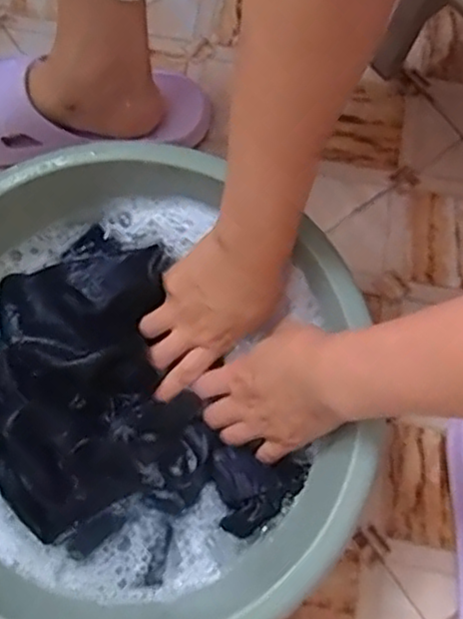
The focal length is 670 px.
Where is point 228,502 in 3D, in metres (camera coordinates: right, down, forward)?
(-0.004, 0.136, 0.494)

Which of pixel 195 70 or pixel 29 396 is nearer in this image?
pixel 29 396

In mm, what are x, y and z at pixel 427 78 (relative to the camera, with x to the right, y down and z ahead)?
(193, -229, 667)

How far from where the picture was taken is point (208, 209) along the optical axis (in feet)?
1.715

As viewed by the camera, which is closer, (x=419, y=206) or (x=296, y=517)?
(x=296, y=517)

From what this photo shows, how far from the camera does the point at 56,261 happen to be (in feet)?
1.748

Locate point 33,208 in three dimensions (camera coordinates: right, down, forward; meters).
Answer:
(-0.177, -0.090, 0.582)

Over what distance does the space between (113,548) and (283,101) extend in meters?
0.329

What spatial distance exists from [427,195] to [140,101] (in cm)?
27.7

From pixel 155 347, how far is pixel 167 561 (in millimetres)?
151

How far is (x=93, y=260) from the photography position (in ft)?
1.693

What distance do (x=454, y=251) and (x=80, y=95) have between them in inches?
14.13

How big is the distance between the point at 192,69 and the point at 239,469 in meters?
0.379

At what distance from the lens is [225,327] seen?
19.77 inches

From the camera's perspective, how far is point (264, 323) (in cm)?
51.2

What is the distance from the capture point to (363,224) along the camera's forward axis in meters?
0.626

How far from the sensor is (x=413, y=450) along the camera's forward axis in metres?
0.572

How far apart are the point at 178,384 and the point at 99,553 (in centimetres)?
13.0

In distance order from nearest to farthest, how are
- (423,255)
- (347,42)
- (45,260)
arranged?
(347,42), (45,260), (423,255)

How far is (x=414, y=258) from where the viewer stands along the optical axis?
620mm

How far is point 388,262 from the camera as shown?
0.617m

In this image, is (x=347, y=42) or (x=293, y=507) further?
(x=293, y=507)

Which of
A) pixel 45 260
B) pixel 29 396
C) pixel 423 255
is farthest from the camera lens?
pixel 423 255
